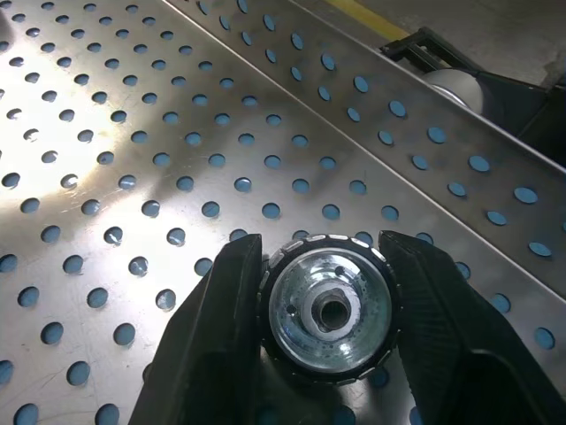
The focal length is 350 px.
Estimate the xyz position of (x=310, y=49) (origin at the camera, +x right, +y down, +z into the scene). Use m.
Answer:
(0.011, -0.066, 0.136)

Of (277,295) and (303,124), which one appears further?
(303,124)

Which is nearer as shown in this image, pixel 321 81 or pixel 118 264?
pixel 118 264

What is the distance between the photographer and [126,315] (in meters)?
0.11

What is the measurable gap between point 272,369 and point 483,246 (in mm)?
87

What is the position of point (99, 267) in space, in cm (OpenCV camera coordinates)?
(-6.1, 1.8, 11.3)

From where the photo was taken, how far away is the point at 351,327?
8.5cm

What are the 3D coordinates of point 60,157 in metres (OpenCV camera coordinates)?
(-0.088, -0.023, 0.134)

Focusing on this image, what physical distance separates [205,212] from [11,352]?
7.1 cm

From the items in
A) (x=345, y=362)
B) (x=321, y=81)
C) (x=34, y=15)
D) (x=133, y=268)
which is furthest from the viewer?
(x=34, y=15)

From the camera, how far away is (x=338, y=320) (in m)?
0.09

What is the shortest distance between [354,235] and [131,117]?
0.10 meters

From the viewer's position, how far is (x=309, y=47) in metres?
0.14

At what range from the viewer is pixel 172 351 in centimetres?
6.2

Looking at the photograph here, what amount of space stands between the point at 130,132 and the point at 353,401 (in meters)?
0.13

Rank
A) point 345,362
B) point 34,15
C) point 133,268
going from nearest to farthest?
point 345,362
point 133,268
point 34,15

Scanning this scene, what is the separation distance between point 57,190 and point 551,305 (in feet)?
0.59

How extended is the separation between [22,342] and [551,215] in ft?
0.54

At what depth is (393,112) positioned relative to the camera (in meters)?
0.13

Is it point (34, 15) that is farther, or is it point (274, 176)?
point (34, 15)

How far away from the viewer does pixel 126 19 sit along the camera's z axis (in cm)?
17.2

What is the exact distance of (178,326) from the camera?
6.9 centimetres

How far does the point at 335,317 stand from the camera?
8.6 centimetres
